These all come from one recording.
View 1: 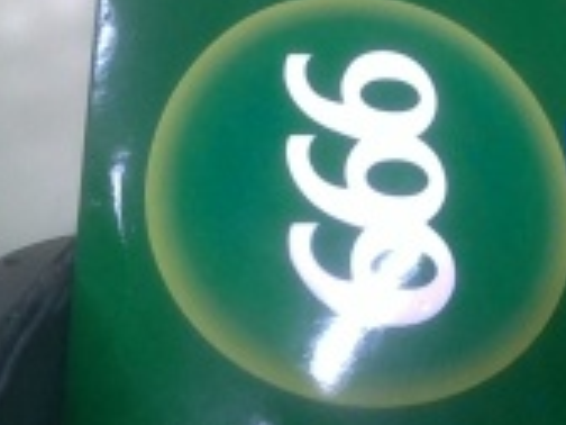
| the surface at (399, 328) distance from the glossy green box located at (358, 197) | 16 mm |
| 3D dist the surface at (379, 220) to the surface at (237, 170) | 18 mm |
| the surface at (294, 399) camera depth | 79 mm |
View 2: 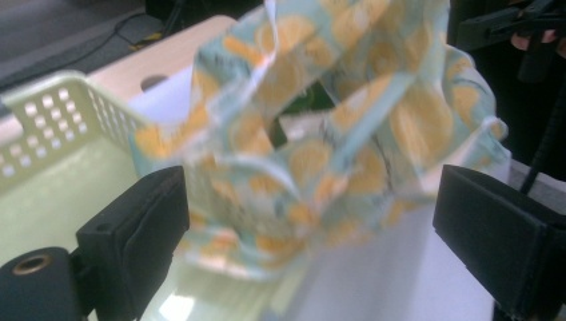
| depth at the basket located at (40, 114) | 276 mm |
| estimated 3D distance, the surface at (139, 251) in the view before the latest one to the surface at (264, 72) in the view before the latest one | 27 mm |
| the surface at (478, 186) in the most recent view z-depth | 76 mm |
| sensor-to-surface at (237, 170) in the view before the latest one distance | 87 mm |
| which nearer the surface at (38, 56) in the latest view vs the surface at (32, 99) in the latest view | The surface at (32, 99) in the latest view |
